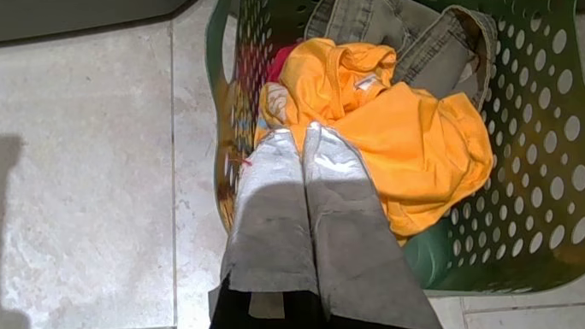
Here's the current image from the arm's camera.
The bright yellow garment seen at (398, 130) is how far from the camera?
511 millimeters.
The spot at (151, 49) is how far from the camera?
737 millimeters.
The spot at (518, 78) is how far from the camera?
515 millimeters.
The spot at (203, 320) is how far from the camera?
629 millimeters.
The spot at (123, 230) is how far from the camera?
655 millimeters.
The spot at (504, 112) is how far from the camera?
544 millimeters.
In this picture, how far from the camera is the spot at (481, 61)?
588 millimeters.
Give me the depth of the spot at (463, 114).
550 millimeters.
